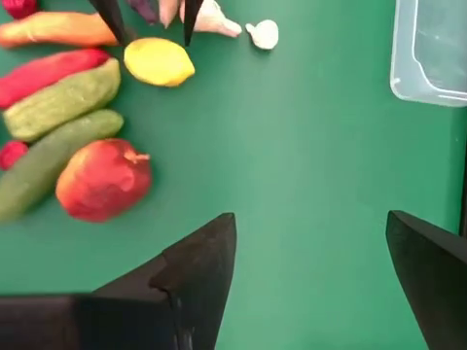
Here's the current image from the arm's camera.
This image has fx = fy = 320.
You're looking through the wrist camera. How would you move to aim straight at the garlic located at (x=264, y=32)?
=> 2.6 cm to the left, then 8.4 cm up.
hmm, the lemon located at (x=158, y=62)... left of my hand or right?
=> Left.
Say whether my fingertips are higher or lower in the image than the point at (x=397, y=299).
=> Higher.
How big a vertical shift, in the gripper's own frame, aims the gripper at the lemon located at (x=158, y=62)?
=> 5.1 cm up.
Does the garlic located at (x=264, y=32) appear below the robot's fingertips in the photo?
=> No.
